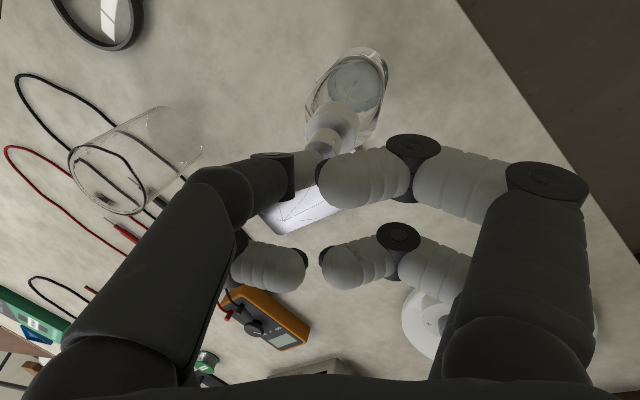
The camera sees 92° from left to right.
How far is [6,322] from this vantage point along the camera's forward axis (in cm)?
86.2

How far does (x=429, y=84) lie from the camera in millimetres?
245

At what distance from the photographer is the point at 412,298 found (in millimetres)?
378

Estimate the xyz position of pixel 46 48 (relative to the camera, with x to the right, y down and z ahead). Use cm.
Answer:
(-27.5, -15.2, 31.1)

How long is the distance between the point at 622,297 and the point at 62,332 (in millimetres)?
1021

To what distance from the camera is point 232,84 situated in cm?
28.6

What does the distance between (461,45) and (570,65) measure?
32.72 inches

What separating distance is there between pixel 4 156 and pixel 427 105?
55.4cm

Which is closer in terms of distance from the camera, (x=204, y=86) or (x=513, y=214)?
(x=513, y=214)

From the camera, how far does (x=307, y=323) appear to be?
1.612 ft

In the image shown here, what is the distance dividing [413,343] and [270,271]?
39.3 cm

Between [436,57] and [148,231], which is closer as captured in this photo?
[148,231]

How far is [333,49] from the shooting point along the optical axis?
0.811 feet

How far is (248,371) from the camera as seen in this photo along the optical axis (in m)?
0.66

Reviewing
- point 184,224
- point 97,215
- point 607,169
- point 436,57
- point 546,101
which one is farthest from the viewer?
point 607,169

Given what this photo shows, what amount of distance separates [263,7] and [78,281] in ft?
2.09

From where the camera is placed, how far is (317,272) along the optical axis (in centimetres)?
41.3

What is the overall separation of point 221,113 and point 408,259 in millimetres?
259

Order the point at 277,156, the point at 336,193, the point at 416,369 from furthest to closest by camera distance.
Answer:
the point at 416,369 → the point at 277,156 → the point at 336,193

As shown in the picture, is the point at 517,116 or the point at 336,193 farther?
the point at 517,116

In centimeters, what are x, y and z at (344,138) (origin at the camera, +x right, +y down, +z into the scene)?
(1.3, -3.1, 15.8)

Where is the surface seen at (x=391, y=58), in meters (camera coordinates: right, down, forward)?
(0.056, -0.110, 0.241)

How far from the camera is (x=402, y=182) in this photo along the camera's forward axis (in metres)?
0.09
